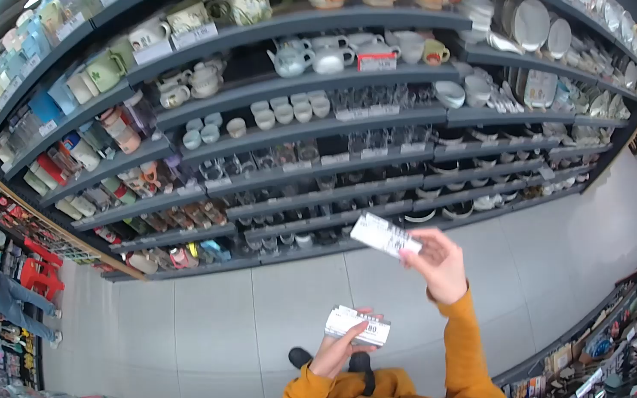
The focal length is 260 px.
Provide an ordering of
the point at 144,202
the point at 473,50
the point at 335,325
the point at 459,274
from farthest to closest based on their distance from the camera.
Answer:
1. the point at 144,202
2. the point at 473,50
3. the point at 335,325
4. the point at 459,274

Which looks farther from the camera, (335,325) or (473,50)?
(473,50)

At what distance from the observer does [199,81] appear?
59.6 centimetres

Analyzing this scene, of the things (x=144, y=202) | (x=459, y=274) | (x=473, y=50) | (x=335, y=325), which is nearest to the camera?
(x=459, y=274)

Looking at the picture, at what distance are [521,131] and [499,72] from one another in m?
0.32

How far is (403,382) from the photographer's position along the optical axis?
1.682ft

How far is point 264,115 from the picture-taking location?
773 mm

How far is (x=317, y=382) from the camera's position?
0.35 metres

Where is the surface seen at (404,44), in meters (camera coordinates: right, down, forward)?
(0.237, -0.423, 0.606)

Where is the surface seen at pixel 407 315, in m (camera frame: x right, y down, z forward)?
(0.571, 0.730, 1.486)

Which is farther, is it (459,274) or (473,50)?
(473,50)

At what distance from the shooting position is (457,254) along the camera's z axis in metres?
0.32

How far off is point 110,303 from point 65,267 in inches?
36.66

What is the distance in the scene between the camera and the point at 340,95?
0.79 metres

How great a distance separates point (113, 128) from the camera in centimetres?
61.8

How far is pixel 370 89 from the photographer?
790mm

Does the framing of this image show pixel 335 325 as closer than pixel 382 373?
Yes

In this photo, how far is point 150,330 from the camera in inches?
56.53

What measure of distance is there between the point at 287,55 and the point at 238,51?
0.32 metres

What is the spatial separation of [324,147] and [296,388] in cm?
77.5

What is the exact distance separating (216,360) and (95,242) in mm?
1040

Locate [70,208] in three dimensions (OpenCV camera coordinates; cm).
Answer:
(-120.4, 2.2, 85.3)

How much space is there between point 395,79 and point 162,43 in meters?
0.72
